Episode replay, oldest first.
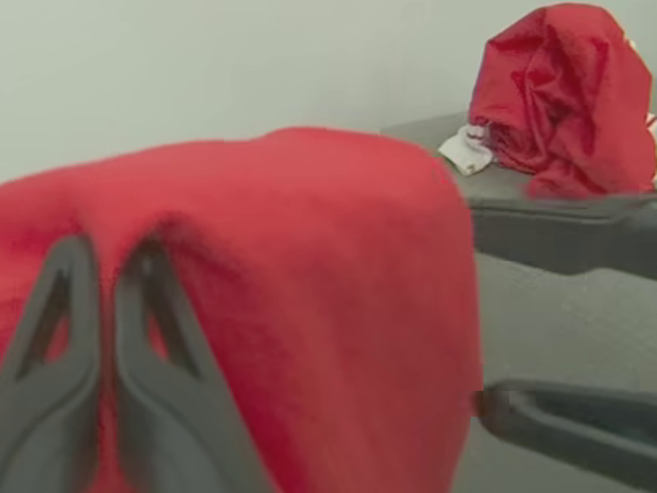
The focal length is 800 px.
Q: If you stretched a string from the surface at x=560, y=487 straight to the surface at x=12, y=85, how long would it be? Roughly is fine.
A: Approximately 475 mm.
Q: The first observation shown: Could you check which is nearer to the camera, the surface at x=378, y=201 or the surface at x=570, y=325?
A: The surface at x=378, y=201.
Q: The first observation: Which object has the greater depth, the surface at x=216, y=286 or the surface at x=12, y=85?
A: The surface at x=12, y=85.
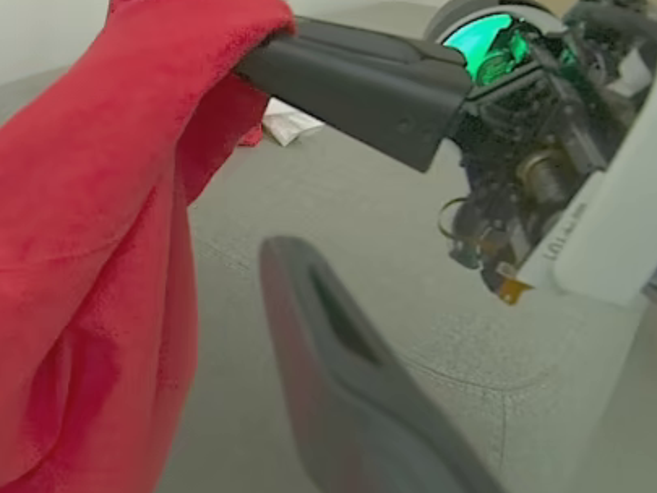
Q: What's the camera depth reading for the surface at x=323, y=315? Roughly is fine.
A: Approximately 90 mm.
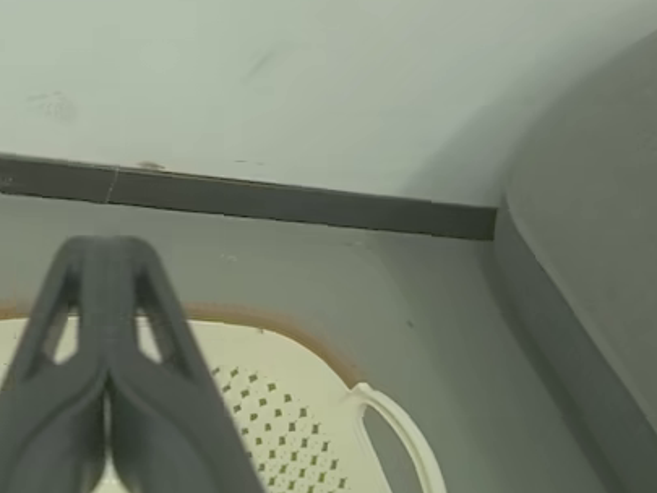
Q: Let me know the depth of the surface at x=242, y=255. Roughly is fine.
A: Approximately 771 mm.
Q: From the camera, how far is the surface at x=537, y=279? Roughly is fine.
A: Approximately 772 mm.
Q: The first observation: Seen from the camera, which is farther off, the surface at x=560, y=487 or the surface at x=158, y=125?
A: The surface at x=158, y=125.
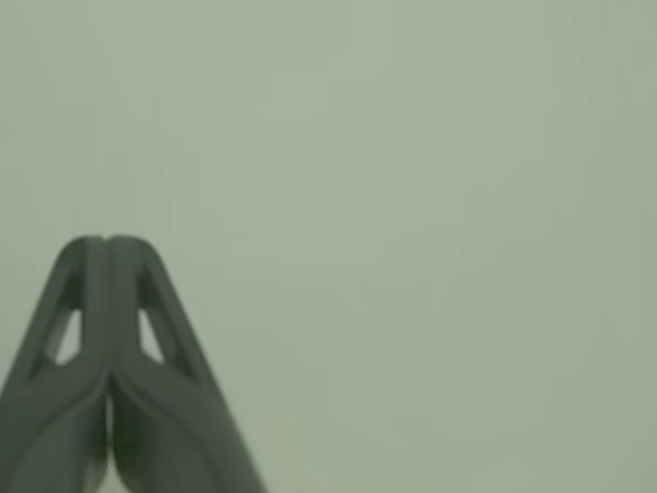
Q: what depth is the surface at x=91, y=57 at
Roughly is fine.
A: Approximately 544 mm.
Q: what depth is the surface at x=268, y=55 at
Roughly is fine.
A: Approximately 559 mm.
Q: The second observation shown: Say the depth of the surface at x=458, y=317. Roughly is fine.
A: Approximately 547 mm.
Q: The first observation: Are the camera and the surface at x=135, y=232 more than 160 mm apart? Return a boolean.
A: False
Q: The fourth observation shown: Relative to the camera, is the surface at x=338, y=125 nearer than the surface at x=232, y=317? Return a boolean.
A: True
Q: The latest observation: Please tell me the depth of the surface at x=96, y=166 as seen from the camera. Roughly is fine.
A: Approximately 601 mm.
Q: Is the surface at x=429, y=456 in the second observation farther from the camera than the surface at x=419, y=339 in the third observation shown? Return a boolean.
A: False
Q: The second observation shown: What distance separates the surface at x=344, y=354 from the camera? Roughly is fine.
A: Approximately 85 mm.
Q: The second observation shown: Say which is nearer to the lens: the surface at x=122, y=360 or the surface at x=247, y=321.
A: The surface at x=122, y=360.
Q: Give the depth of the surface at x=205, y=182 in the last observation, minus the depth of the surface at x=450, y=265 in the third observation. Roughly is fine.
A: -267 mm.
